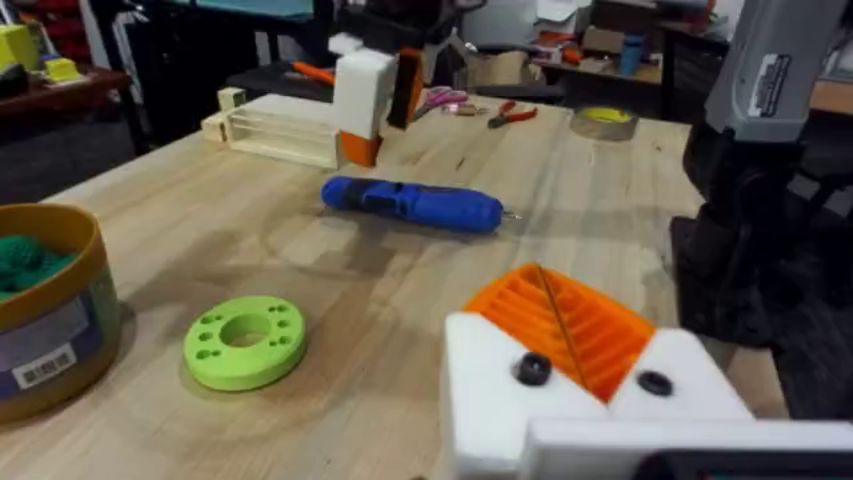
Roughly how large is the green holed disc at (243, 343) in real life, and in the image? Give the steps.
Actual size: about 8.7 cm
Opposite edges: (184, 343), (304, 343)
Size in the image = 304 - 184 = 120 px
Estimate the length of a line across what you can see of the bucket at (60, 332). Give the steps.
Actual size: about 14.5 cm
Opposite edges: (59, 206), (59, 402)
Size in the image = 402 - 206 = 196 px
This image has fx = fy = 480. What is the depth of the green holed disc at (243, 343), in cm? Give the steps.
Distance from the camera = focal length * actual size / size in the image = 480 * 8.7 / 120 = 34.8 cm
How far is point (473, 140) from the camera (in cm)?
77.3
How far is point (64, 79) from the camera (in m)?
1.35
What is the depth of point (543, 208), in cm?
58.8
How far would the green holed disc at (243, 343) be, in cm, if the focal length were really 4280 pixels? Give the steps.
Distance from the camera = focal length * actual size / size in the image = 4280 * 8.7 / 120 = 310.3 cm
